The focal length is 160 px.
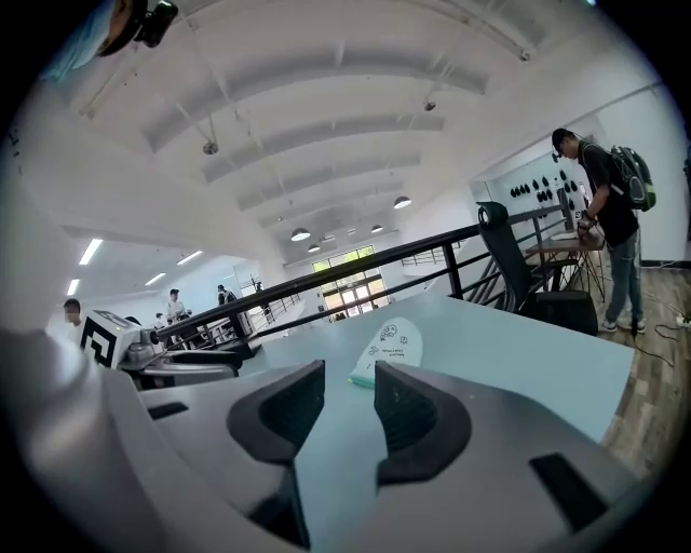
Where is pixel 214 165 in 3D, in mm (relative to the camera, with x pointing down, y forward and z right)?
(-2399, 2425, -2799)

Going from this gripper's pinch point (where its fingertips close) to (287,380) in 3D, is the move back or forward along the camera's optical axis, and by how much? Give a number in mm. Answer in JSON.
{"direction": "back", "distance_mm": 35}

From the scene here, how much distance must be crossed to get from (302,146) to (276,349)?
3.978m

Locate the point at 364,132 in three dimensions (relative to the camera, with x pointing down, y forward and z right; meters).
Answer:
(-3.302, 2.899, 0.365)

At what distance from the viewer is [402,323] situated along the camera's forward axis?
37.8 centimetres

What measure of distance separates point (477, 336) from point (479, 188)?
222.13 inches

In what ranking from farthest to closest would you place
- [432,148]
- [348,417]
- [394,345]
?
1. [432,148]
2. [394,345]
3. [348,417]

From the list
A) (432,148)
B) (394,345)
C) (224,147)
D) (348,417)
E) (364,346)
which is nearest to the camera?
(348,417)

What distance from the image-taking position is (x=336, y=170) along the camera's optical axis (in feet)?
13.452

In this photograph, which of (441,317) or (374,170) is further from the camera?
(374,170)

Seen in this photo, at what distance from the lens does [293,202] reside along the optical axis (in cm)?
468.9

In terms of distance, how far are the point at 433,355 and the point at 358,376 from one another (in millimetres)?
174

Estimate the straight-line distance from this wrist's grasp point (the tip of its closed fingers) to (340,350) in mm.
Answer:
437

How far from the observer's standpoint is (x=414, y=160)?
173.22 inches

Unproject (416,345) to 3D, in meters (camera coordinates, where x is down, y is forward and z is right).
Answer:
(0.143, 0.332, 0.151)

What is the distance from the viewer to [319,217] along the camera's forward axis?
225.09 inches

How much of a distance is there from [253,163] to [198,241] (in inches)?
87.56

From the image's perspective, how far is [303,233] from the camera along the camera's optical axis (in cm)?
429.1

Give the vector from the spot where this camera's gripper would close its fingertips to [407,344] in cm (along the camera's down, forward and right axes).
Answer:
(8.9, 23.3, 14.0)

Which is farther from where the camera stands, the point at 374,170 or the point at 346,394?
the point at 374,170

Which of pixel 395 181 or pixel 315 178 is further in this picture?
pixel 395 181

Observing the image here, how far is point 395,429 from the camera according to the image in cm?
7.5

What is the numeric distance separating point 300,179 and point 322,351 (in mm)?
4804

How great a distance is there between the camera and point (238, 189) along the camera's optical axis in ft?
11.140

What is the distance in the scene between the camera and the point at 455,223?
4249 millimetres

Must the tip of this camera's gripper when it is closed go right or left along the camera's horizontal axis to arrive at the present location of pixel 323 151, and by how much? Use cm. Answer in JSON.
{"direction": "left", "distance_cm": 58.1}

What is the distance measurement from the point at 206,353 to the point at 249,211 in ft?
17.821
